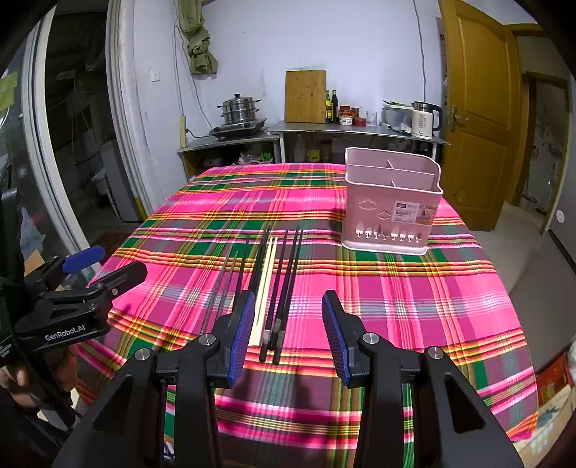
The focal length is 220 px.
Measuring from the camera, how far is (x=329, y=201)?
1.553 feet

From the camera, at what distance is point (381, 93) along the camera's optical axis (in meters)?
1.320

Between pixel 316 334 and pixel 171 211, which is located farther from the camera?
pixel 171 211

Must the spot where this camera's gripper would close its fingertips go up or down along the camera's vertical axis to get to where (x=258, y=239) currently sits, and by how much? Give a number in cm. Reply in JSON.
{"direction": "up", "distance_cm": 4.1}

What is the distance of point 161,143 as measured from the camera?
1.181 meters

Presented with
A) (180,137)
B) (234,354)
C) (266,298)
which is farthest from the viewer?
(180,137)

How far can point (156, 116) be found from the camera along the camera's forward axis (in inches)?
42.08

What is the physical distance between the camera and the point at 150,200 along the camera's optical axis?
1278mm

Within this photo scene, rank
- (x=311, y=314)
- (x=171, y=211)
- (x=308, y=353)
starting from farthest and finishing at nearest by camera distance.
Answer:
(x=171, y=211) > (x=311, y=314) > (x=308, y=353)

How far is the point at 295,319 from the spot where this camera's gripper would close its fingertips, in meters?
0.132

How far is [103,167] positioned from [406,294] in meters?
2.862

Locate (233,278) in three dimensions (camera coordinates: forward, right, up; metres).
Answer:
(0.313, -0.078, -0.052)

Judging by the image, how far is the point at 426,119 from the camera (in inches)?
39.49

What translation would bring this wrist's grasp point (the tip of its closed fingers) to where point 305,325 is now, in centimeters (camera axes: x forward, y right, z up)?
(11.1, 2.0, -6.0)

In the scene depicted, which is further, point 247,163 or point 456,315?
point 247,163

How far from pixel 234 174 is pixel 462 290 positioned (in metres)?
0.681

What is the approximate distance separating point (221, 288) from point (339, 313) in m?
0.235

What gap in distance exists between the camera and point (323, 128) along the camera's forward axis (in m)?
1.284

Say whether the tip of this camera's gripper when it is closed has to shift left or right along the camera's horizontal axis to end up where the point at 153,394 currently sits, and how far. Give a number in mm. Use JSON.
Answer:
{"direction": "left", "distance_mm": 47}

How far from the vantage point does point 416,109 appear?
1.027 meters

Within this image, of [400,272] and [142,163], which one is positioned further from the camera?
[142,163]

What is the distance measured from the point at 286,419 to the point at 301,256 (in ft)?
0.760

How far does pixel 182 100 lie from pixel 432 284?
5.762 ft

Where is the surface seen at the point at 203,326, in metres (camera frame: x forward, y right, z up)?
(0.248, -0.104, -0.105)

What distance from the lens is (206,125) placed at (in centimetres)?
162.4

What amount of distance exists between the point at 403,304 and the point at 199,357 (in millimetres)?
258

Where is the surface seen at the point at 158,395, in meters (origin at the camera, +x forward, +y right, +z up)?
(0.055, -0.046, -0.055)
